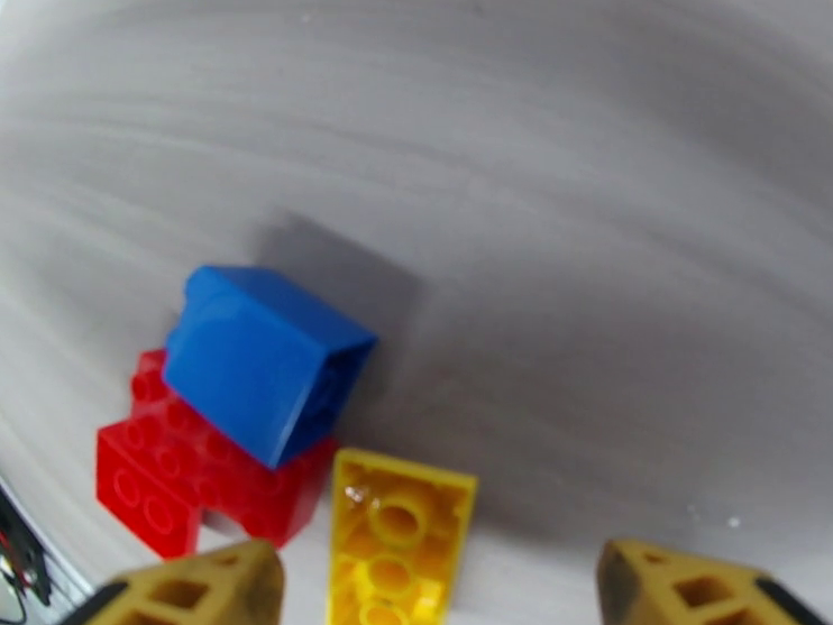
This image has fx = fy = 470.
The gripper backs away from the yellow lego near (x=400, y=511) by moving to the right.
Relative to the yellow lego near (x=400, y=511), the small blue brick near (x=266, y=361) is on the left in the image.
